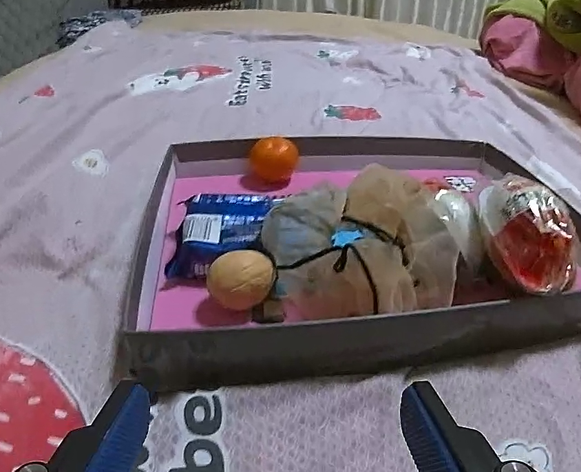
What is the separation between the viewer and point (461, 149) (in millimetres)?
387

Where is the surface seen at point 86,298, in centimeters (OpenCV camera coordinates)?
(-12.0, 3.5, 22.8)

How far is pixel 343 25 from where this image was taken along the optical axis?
4.073 ft

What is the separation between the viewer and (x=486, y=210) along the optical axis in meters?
0.212

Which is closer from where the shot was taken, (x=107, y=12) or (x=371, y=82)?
(x=371, y=82)

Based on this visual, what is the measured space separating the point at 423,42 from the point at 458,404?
1.199 m

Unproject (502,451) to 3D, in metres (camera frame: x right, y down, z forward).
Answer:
(0.096, 0.094, 0.155)

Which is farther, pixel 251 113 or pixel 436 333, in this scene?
pixel 251 113

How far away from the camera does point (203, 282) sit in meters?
0.236

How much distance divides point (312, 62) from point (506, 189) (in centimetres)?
57.0

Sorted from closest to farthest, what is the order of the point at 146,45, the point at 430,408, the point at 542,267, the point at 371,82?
the point at 430,408 < the point at 542,267 < the point at 371,82 < the point at 146,45

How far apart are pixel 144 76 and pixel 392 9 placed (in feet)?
8.114

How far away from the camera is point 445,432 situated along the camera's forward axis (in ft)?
0.284

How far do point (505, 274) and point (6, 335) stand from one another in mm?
265

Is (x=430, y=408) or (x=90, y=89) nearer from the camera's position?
(x=430, y=408)

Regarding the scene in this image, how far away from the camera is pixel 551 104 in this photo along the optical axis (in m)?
0.720

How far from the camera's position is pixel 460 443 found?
0.267ft

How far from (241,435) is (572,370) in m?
0.180

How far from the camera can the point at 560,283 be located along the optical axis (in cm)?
18.2

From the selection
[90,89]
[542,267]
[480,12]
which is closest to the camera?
[542,267]

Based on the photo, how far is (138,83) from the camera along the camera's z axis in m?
0.564

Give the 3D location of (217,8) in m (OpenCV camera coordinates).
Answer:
(-0.323, -1.042, 1.720)

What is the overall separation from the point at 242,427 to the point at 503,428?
12.0cm
